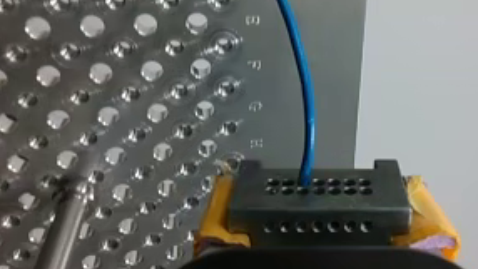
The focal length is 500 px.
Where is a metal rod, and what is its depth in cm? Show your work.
Position in the image: (57, 243)
Edge pixels: (43, 244), (70, 254)
Apparent size = √((70 − 43)² + (254 − 244)²) = 29 px
True size ≈ 1.1 cm
Distance = focal length × true size / apparent size = 500 × 1.1 / 29 = 19.0 cm
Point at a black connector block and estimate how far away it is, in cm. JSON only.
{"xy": [321, 197], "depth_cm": 11.4}
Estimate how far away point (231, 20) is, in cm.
20.8
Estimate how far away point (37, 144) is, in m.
0.216
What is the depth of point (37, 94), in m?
0.206
